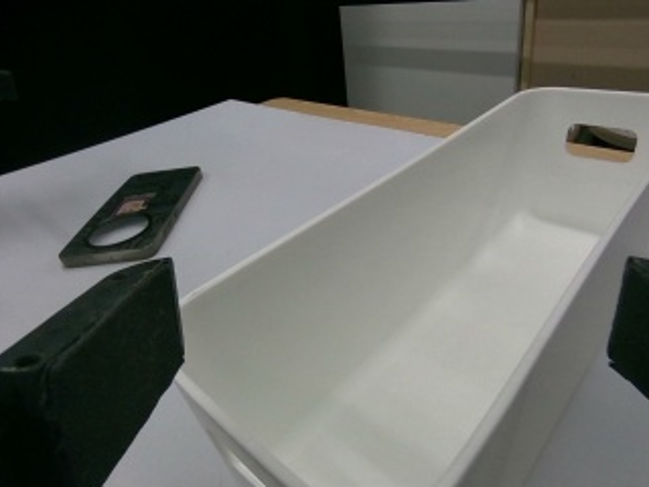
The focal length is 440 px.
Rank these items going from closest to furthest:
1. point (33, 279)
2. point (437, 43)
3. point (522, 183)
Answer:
point (522, 183), point (33, 279), point (437, 43)

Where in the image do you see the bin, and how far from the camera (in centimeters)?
[493,274], 27.3 centimeters

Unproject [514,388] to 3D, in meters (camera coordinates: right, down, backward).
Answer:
(0.044, 0.034, -0.099)

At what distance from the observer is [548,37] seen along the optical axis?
1297 millimetres

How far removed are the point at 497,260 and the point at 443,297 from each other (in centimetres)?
5.3

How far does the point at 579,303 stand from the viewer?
0.119 metres

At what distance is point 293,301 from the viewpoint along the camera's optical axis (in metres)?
0.177

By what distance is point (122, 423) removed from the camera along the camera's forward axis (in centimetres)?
7.3

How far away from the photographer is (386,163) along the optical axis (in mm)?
448

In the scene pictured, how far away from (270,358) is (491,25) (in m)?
1.535

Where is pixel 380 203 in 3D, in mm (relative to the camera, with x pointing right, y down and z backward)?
(26, -18, -199)

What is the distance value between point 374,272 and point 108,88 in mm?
1160

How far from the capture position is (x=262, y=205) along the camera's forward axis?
40.7 cm

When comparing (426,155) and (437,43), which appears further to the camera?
(437,43)

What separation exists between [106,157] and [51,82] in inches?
24.66

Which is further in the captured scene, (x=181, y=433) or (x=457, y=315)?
(x=457, y=315)

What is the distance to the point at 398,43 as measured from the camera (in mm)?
1660

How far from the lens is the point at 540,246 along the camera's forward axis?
0.289 metres
